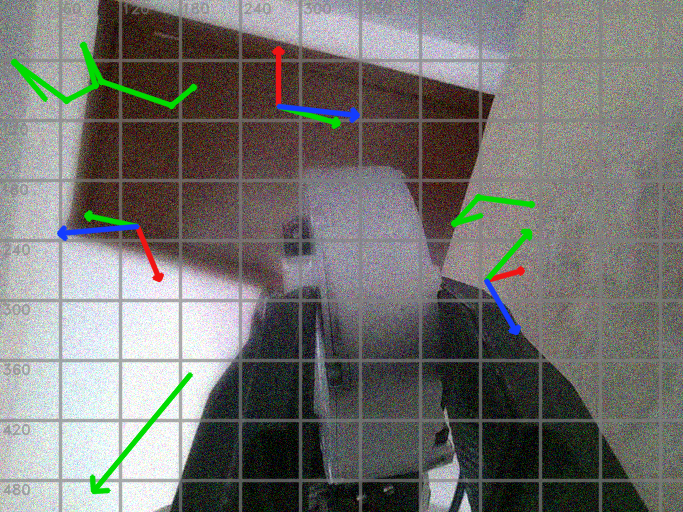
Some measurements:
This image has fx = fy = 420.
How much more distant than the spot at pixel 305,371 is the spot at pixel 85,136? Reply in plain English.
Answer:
The distance from the camera to the spot at pixel 85,136 exceeds that to the spot at pixel 305,371 by 1.14 m.
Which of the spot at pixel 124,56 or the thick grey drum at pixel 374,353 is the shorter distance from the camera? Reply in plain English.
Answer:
Between the spot at pixel 124,56 and the thick grey drum at pixel 374,353, the one more in the foreground is the thick grey drum at pixel 374,353.
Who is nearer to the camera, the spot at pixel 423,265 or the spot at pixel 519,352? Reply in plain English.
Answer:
Looking at the spot at pixel 423,265 and the spot at pixel 519,352, the camera sits closer to the spot at pixel 519,352.
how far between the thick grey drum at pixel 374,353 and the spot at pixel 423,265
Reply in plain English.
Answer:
Measured in 3D, the distance from the thick grey drum at pixel 374,353 to the spot at pixel 423,265 is 0.02 m.
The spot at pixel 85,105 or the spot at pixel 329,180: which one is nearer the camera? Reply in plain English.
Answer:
Of the spot at pixel 329,180 and the spot at pixel 85,105, the one nearer the lens is the spot at pixel 329,180.
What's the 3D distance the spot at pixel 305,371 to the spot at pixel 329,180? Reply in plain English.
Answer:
The distance separating the spot at pixel 305,371 and the spot at pixel 329,180 is roughly 0.06 m.
